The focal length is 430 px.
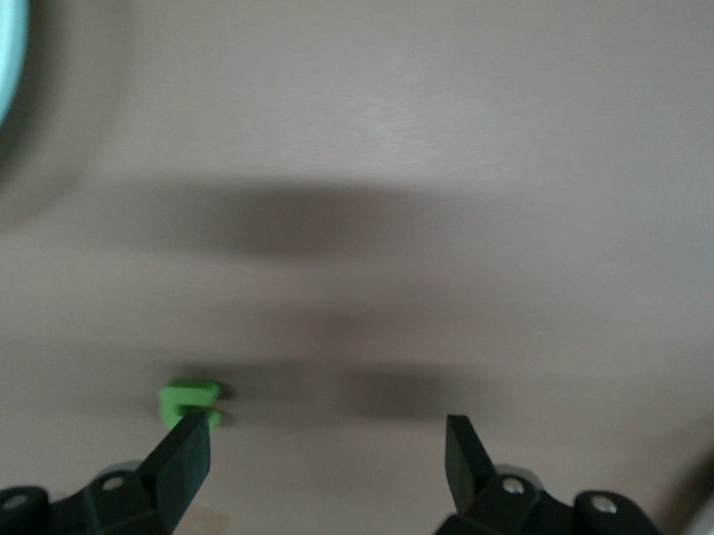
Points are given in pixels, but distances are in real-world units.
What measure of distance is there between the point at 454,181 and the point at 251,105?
0.090 m

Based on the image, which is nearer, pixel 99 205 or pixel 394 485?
pixel 99 205

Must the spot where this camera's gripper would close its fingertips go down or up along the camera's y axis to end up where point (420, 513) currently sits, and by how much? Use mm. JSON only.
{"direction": "down", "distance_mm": 62}

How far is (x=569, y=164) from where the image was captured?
18.0 cm

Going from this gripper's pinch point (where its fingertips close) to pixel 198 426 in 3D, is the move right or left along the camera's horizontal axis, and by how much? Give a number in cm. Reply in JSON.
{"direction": "left", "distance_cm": 4.2}

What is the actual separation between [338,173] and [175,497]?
12.9cm

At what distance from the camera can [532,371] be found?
19.9 centimetres

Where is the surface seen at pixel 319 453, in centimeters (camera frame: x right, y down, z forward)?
(-1.9, 8.9, 20.7)

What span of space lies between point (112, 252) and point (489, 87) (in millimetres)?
175

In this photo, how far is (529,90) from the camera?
0.175 metres

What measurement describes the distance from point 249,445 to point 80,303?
10.1 centimetres

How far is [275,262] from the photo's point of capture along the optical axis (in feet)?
0.619

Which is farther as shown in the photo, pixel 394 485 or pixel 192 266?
pixel 394 485

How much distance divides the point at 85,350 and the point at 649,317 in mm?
258

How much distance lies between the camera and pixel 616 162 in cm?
18.0

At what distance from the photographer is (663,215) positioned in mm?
185

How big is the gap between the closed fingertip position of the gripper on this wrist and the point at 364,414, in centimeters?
4.2

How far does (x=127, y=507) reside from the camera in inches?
3.88

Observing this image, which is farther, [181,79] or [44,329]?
[44,329]

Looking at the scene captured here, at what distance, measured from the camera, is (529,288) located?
191mm

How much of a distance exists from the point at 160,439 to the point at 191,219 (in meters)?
0.108

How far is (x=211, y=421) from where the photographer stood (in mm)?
199

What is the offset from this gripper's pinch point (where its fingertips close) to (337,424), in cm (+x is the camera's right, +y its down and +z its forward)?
(0.0, 1.4, 4.0)

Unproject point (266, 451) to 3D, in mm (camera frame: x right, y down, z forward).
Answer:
(-45, 88, 207)

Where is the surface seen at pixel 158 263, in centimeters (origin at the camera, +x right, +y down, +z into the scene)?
(-8.8, -0.2, 18.9)
